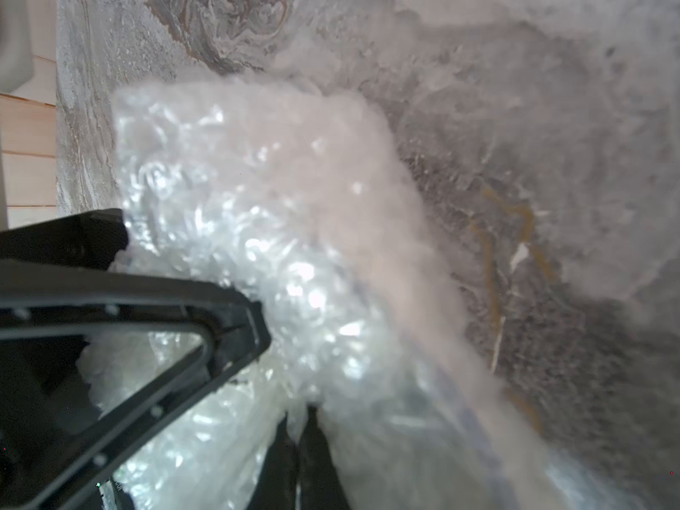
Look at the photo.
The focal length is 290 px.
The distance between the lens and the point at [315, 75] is 10.9 cm.
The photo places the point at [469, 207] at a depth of 8.9 cm.
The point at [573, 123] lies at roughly 7.6 cm from the camera.
